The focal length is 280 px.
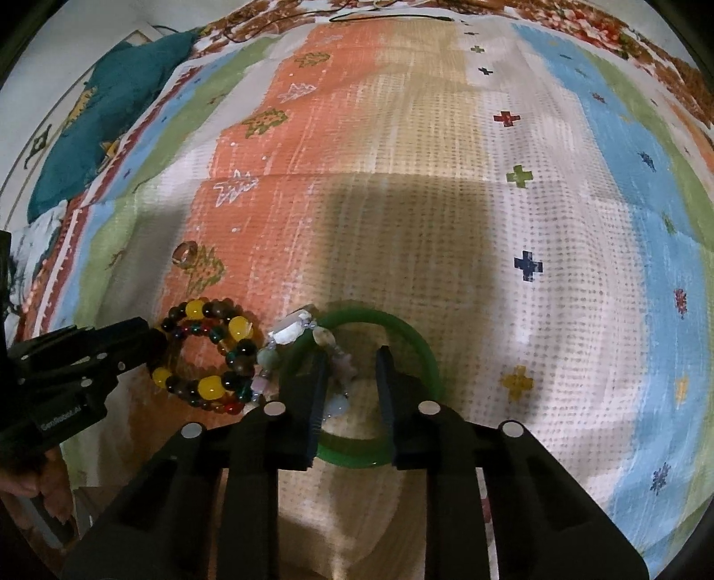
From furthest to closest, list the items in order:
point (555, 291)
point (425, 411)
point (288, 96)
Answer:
point (288, 96), point (555, 291), point (425, 411)

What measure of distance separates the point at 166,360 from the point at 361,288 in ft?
0.440

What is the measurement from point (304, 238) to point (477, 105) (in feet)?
0.539

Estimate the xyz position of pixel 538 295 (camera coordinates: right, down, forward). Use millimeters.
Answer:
(87, 2, 110)

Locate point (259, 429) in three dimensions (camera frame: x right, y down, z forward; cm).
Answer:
(-2.7, 3.8, 6.6)

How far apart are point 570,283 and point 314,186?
156 millimetres

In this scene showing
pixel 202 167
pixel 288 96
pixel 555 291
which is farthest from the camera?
pixel 288 96

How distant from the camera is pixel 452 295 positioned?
0.402 feet

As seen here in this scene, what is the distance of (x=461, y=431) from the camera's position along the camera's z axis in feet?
0.213

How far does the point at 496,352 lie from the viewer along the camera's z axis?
109mm

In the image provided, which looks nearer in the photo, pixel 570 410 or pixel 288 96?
pixel 570 410

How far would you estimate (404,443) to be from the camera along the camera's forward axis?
66mm

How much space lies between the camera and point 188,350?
0.466 ft

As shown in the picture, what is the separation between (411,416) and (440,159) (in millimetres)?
142

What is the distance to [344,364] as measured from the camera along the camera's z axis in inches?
4.82

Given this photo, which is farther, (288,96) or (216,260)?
(288,96)

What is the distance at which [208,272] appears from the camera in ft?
0.518

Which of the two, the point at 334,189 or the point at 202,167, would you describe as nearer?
the point at 334,189

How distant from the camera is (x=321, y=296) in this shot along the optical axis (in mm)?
136

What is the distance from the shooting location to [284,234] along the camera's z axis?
153 mm

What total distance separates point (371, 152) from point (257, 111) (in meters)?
0.149

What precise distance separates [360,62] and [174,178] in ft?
0.727

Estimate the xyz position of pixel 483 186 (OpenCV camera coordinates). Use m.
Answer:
(0.072, -0.060, 0.135)
